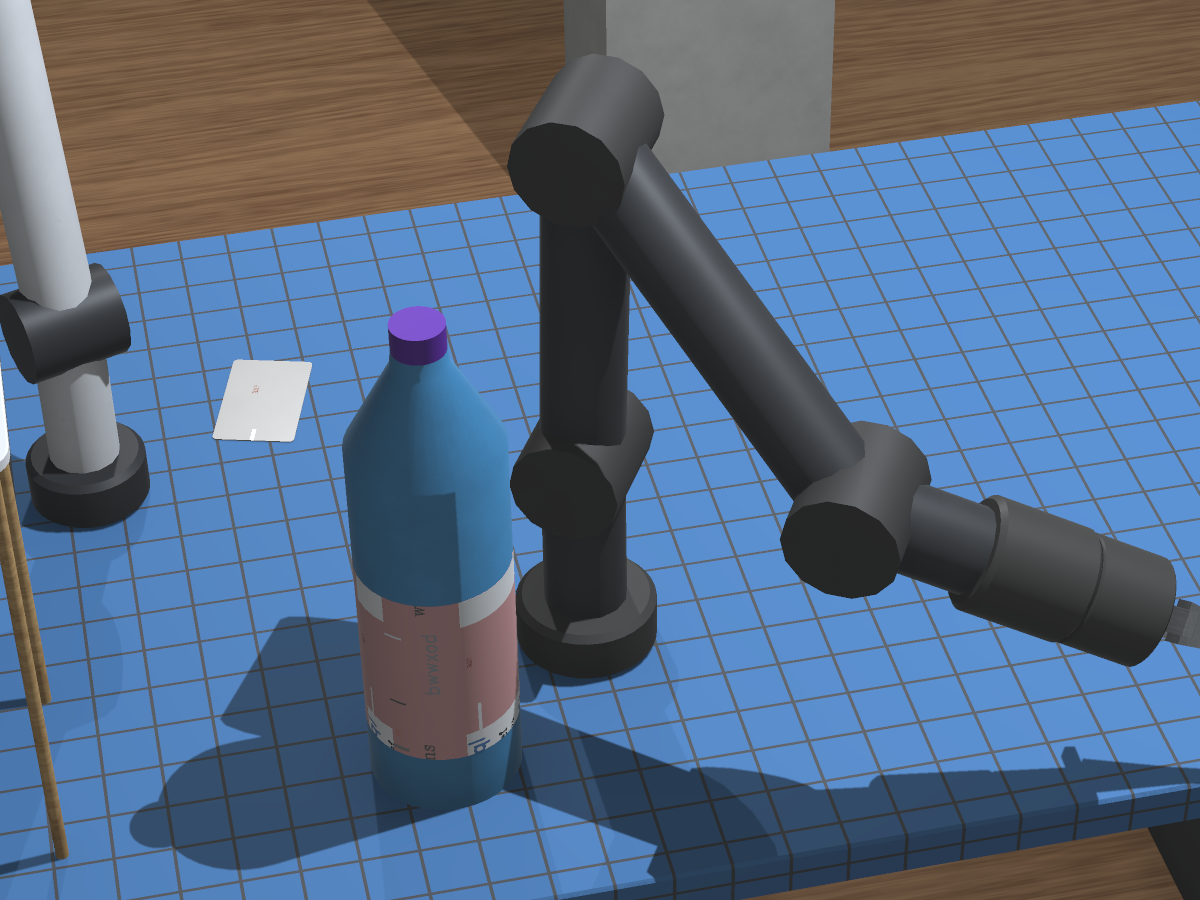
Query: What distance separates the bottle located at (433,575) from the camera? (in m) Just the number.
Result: 1.59
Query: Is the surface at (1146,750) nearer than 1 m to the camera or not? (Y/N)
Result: N
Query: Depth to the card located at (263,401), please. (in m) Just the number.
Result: 2.00
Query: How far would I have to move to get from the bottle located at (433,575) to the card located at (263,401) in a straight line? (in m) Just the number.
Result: 0.44
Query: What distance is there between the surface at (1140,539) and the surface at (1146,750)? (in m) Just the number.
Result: 0.19
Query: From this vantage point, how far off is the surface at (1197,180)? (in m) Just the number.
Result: 2.18
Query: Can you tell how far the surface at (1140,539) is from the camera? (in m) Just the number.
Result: 1.87
